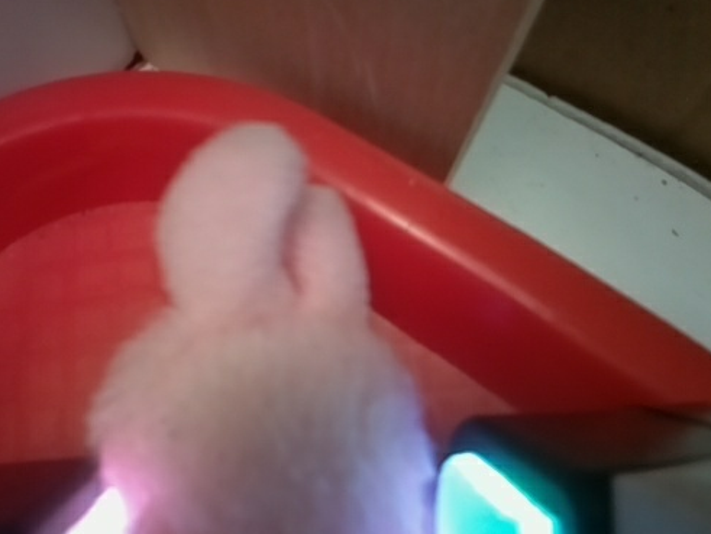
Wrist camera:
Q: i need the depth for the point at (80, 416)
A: ~2.9 inches
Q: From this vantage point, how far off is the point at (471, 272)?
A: ~2.8 inches
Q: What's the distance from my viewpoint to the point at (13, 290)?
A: ~3.2 inches
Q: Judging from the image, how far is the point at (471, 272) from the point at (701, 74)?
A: ~2.4 inches
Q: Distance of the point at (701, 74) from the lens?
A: ~3.5 inches
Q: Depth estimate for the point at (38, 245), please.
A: ~3.3 inches
